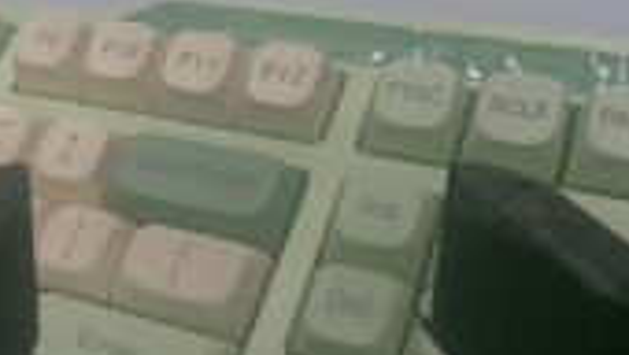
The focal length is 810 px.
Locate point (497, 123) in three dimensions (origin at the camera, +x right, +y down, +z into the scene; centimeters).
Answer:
(3.2, -0.9, 15.5)

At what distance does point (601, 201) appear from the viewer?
152mm

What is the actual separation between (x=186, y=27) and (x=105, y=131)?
38mm

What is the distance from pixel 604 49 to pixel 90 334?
0.12 metres

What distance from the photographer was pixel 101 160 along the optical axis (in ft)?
0.53

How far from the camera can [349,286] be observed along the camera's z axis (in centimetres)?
14.1

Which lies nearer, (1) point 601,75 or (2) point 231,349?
(2) point 231,349

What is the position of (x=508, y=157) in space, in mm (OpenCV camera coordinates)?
(34, -3, 155)

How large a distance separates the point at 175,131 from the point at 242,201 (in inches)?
1.13

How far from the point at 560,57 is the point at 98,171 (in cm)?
9.6

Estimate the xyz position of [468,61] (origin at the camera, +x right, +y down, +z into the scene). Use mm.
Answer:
(30, -23, 173)

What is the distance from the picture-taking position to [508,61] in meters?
0.17

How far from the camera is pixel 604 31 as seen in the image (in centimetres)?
22.4

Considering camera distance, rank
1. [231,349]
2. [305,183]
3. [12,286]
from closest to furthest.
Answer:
[12,286], [231,349], [305,183]

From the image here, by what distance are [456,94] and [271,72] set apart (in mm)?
36

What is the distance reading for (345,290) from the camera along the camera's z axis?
14.1cm

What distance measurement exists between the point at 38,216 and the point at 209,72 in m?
0.05

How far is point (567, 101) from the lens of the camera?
0.518ft

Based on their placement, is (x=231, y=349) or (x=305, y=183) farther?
(x=305, y=183)

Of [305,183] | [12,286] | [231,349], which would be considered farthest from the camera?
[305,183]

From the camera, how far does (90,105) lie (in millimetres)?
178

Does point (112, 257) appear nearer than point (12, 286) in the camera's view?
No

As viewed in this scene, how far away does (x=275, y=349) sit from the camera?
0.14 m
